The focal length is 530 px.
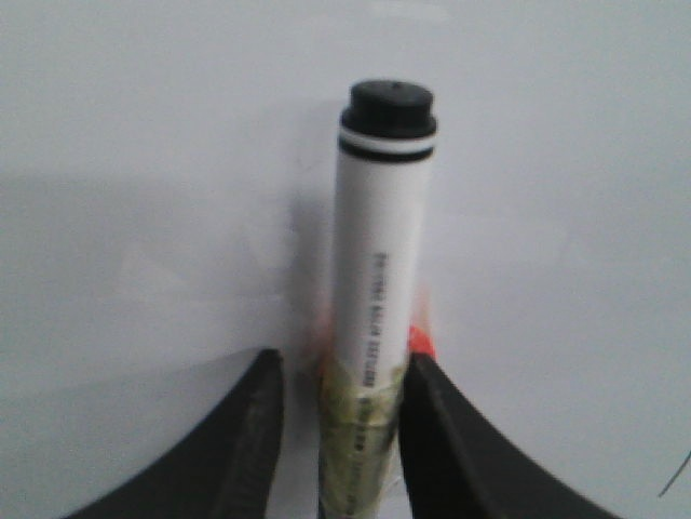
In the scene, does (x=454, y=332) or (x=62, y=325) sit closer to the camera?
(x=62, y=325)

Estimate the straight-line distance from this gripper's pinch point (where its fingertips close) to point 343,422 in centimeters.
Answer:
1.1

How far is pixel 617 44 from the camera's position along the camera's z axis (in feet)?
0.315

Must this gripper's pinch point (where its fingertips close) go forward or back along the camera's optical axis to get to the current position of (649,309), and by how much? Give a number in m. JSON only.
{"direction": "forward", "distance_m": 0.021}

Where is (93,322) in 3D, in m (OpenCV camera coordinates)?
(-0.048, 0.016, 0.103)

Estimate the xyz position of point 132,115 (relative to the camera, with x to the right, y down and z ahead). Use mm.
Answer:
(-34, -19, 84)

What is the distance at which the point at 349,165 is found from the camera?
0.265 feet

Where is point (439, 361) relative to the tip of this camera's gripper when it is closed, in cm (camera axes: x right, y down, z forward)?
(2.3, -0.3, 1.4)

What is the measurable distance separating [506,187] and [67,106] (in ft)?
0.261

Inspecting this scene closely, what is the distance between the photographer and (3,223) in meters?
0.089

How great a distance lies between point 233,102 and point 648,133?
0.082 m

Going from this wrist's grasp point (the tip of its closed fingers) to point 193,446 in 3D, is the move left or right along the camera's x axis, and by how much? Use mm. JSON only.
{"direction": "left", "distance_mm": 21}

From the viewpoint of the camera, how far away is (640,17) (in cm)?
9.4

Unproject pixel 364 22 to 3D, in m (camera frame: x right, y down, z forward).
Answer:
(0.003, -0.034, 0.084)

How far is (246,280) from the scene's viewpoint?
106mm

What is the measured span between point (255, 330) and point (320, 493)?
0.137ft

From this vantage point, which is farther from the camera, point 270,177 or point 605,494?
point 605,494

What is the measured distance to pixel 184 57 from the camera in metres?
0.081

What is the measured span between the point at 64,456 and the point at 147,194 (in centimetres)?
6.9

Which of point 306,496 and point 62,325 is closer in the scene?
point 62,325

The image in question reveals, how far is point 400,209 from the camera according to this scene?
0.271ft

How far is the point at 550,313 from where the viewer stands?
0.426 ft

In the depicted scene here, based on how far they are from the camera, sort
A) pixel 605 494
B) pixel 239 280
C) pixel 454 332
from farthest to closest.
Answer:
1. pixel 605 494
2. pixel 454 332
3. pixel 239 280

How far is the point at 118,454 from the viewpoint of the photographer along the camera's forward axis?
123 mm

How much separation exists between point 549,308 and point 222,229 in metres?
0.080

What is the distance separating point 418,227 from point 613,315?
2.99 inches

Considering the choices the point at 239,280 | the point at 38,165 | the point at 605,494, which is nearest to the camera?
the point at 38,165
